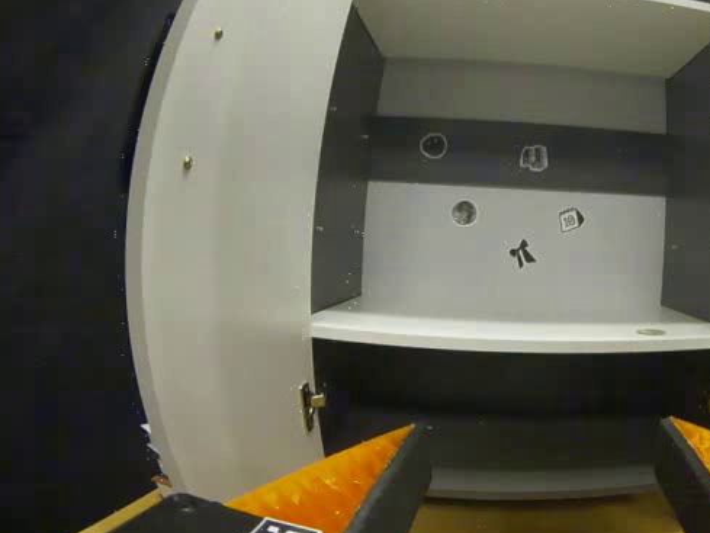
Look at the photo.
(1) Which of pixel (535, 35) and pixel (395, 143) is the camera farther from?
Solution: pixel (395, 143)
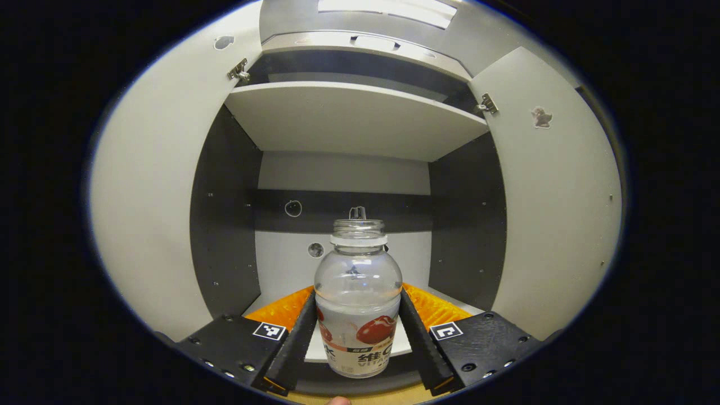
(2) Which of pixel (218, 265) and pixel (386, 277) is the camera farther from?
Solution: pixel (218, 265)
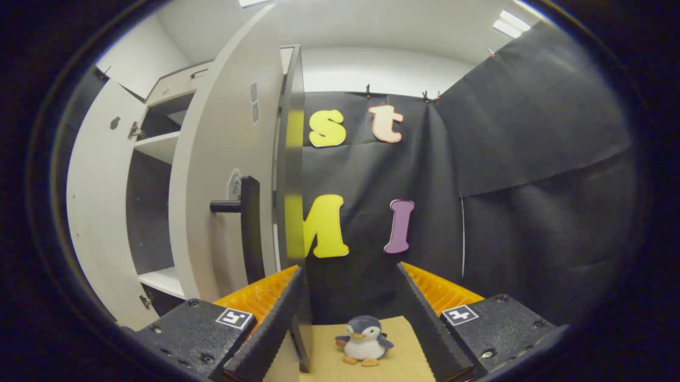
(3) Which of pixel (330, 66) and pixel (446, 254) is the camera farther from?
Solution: pixel (330, 66)
